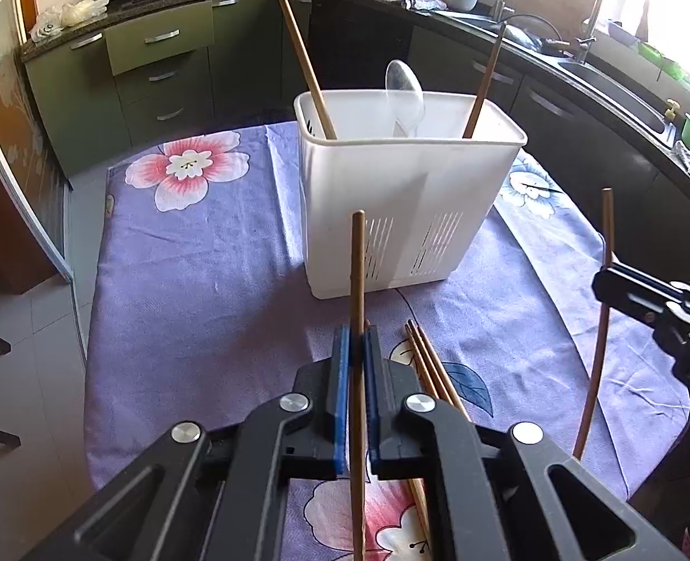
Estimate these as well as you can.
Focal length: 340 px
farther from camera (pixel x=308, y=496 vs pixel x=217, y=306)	Pixel x=217, y=306.
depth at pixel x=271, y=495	5.4 centimetres.
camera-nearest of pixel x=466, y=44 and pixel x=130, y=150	Pixel x=466, y=44.
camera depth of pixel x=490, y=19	91.8 centimetres.
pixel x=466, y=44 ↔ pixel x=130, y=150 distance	160.1 centimetres.
